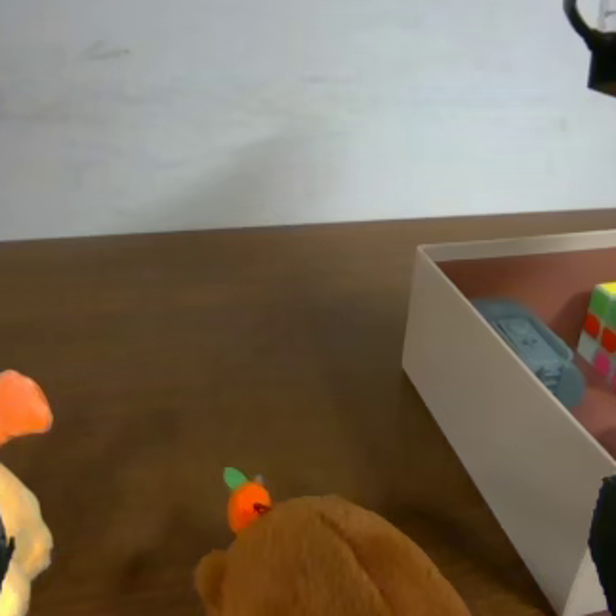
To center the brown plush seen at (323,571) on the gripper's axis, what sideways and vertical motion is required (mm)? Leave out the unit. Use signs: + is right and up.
(6, -86)
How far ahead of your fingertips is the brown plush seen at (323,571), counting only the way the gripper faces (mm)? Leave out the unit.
61
